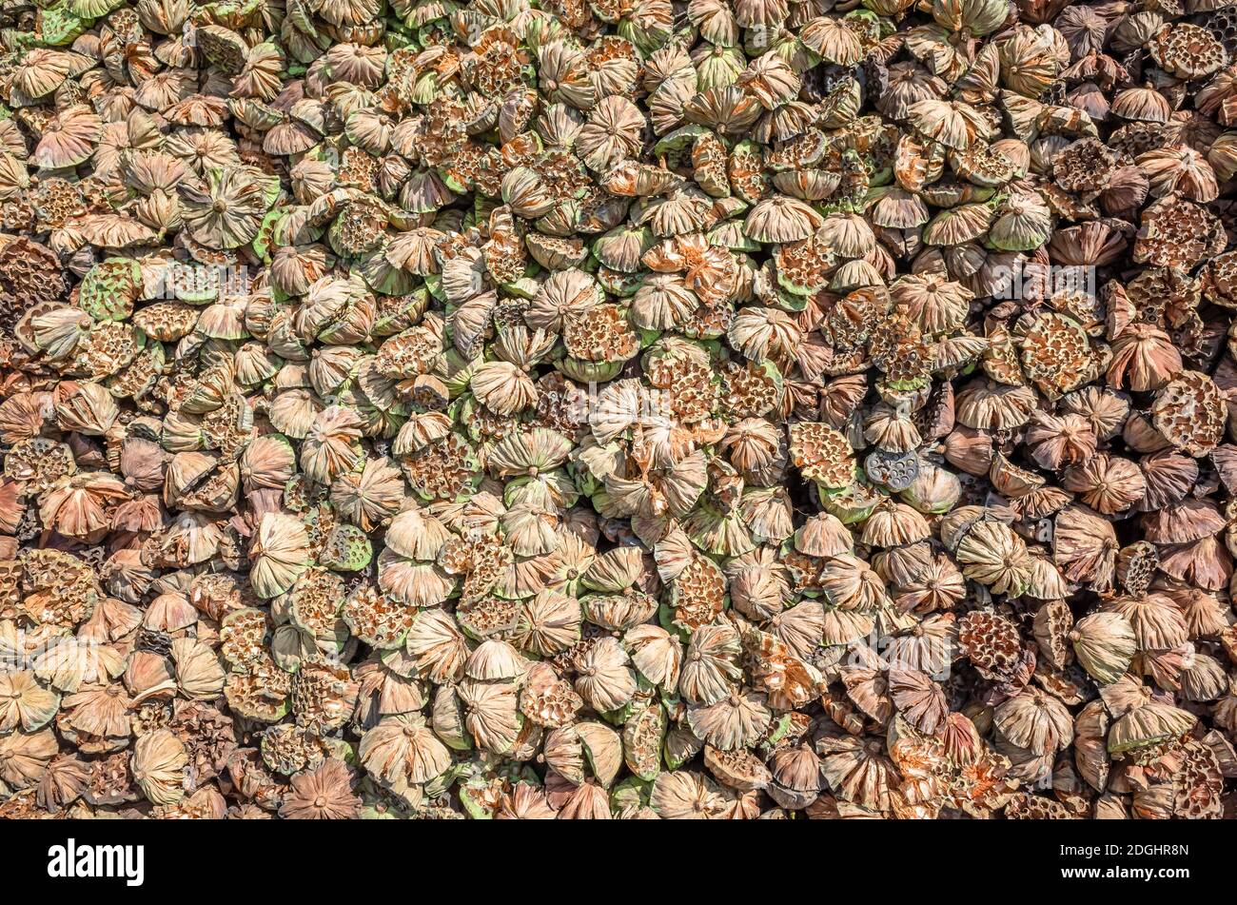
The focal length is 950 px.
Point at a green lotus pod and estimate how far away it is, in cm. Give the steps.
Pixel: (644, 740)
Edges: (641, 779), (648, 703)
Size in the image = √((648 - 641)² + (779 - 703)²) = 76 px
True size ≈ 10.0 cm
Depth = focal length · true size / size in the image = 950 · 10.0 / 76 = 125.0 cm
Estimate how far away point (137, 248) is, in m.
1.425
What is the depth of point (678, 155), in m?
1.283
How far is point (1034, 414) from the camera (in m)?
1.242
